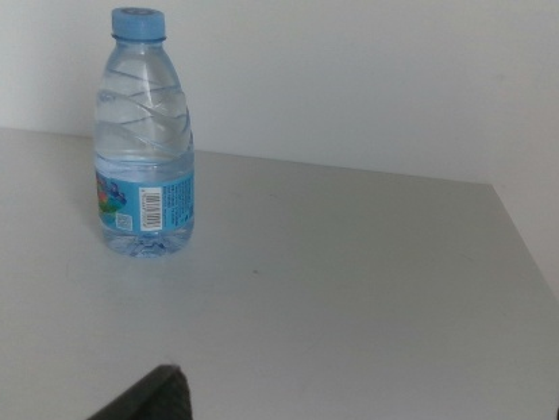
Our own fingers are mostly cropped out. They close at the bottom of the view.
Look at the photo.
Aiming the tool tip at the bottle without moving forward requires 14.1 cm to the left and 0.2 cm up.
Moving straight along its axis, the tool tip reaches the level of the bottle after 30.3 cm.
